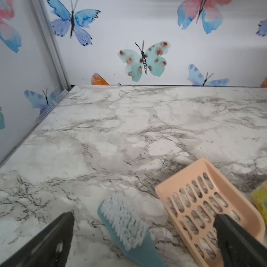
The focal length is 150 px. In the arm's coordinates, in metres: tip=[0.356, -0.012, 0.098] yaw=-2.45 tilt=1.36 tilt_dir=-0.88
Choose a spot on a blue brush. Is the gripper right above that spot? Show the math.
Blue brush: pixel (124, 219)
Spot straight below the gripper: (143, 262)
Gap right in the image: about -0.022 m
Gap up in the image: about 0.036 m
Image right, in the arm's axes = (cos(yaw), sin(yaw)) = (cos(-2.45), sin(-2.45)) = (-0.770, -0.638)
Image up, in the arm's axes = (-sin(yaw), cos(yaw)) = (0.638, -0.770)
Move = gap right * image right + gap up * image up = -0.022 * (-0.770, -0.638) + 0.036 * (0.638, -0.770) = (0.040, -0.014) m
Target = tip + move = (0.356, -0.012) + (0.040, -0.014) = (0.396, -0.026) m
Distance to move = sqrt(0.040^2 + (-0.014)^2) = 0.042 m
Lined up (within 0.02 m)? 0.042 >= 0.02, so no
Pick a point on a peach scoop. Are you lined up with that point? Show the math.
Peach scoop: pixel (200, 199)
Spot straight below the gripper: (143, 262)
Gap right in the image: about 0.073 m
Gap up in the image: about 0.059 m
Image right, in the arm's axes = (cos(yaw), sin(yaw)) = (cos(-2.45), sin(-2.45)) = (-0.770, -0.638)
Image up, in the arm's axes = (-sin(yaw), cos(yaw)) = (0.638, -0.770)
Move = gap right * image right + gap up * image up = 0.073 * (-0.770, -0.638) + 0.059 * (0.638, -0.770) = (-0.019, -0.092) m
Target = tip + move = (0.356, -0.012) + (-0.019, -0.092) = (0.337, -0.104) m
Distance to move = sqrt((-0.019)^2 + (-0.092)^2) = 0.094 m
Lined up (within 0.02 m)? 0.094 >= 0.02, so no
